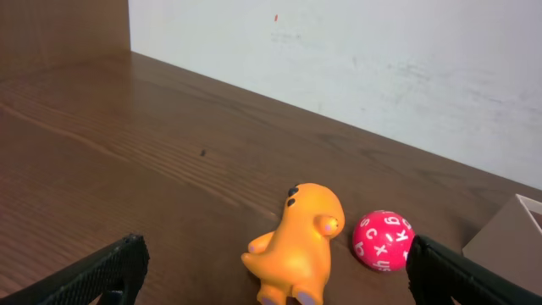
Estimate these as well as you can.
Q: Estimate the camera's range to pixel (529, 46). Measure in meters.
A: 0.450 m
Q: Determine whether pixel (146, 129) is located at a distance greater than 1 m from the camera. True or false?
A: false
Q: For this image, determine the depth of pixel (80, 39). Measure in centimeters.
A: 55.1 cm
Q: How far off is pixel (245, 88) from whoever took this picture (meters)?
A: 0.642 m
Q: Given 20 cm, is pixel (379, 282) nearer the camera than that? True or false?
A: false
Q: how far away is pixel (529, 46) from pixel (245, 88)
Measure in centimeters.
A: 52.6 cm
